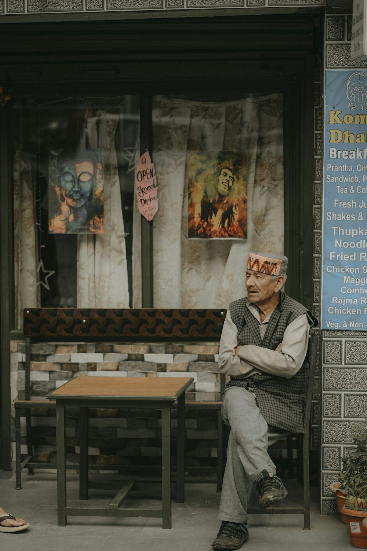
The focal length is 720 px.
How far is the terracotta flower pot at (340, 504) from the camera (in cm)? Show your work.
Endpoints: (330, 484), (346, 523)
True size ≈ 27.5 cm
Apparent size = √((346 − 330)² + (523 − 484)²) = 42 px
Distance = focal length × true size / apparent size = 720 × 27.5 / 42 = 471.4 cm
